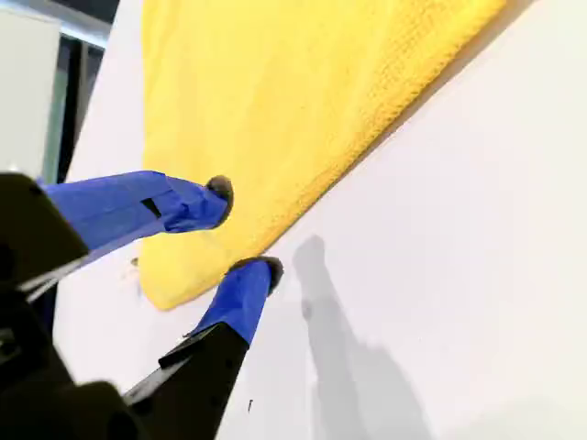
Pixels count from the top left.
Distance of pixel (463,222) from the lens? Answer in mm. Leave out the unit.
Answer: 112
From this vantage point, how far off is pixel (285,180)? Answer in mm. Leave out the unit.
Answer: 173
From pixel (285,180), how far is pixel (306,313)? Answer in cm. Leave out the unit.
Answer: 5.5
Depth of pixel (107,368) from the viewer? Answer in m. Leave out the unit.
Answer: 0.339
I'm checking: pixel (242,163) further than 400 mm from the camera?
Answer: no
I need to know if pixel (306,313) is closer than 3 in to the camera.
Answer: no
